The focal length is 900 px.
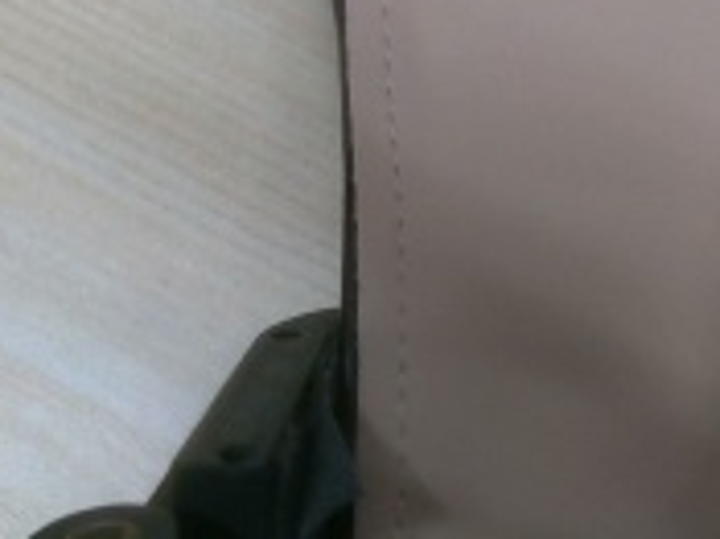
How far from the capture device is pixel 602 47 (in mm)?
82

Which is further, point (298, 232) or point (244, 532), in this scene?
point (298, 232)

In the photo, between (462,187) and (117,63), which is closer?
(462,187)

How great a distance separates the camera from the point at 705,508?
76mm

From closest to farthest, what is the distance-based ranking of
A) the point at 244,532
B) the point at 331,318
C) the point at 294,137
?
the point at 244,532, the point at 331,318, the point at 294,137

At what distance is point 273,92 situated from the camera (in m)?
0.126

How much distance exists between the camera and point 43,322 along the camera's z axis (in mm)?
139

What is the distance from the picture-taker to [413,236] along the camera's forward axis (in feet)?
0.280

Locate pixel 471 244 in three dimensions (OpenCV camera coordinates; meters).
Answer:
(0.011, -0.002, 0.084)

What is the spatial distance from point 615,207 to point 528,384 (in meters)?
0.018

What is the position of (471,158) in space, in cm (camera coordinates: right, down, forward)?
(1.1, -1.0, 8.4)

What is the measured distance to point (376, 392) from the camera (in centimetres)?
8.4

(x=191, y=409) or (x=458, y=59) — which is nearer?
(x=458, y=59)

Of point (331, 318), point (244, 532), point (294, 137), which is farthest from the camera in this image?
point (294, 137)

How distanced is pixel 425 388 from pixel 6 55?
87 mm

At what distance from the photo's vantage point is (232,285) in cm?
13.1

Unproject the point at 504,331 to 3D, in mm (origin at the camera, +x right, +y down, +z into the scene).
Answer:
(14, 6, 82)

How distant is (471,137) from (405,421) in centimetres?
2.7

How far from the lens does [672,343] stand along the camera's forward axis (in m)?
0.079

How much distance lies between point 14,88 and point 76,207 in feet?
0.062

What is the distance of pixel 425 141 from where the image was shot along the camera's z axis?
0.281 feet

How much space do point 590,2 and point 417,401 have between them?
0.134ft

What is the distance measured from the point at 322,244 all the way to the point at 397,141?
4.2 centimetres
